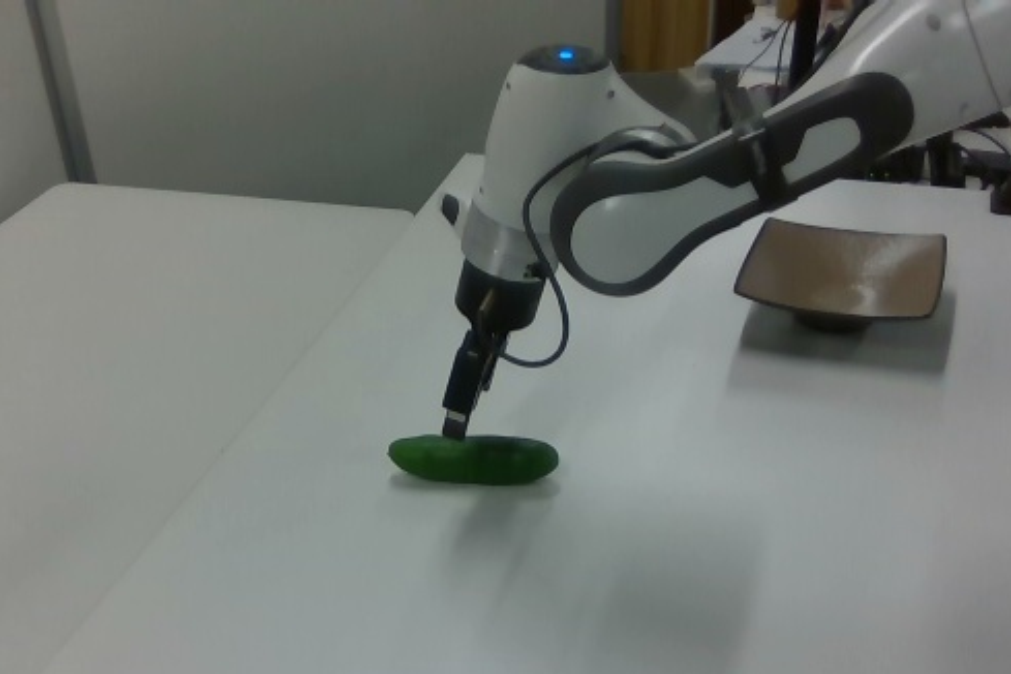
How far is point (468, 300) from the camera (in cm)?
109.9
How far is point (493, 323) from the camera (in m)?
1.098
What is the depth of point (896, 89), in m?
0.845
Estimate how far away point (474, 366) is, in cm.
109.2
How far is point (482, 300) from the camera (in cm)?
108.9
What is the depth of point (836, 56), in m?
0.872
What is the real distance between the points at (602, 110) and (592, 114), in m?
0.009
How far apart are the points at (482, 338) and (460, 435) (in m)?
0.100
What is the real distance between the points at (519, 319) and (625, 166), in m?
0.207
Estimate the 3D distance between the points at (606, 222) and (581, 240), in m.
0.024
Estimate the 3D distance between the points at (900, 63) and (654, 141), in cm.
18.5
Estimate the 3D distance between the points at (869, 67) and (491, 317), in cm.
36.6
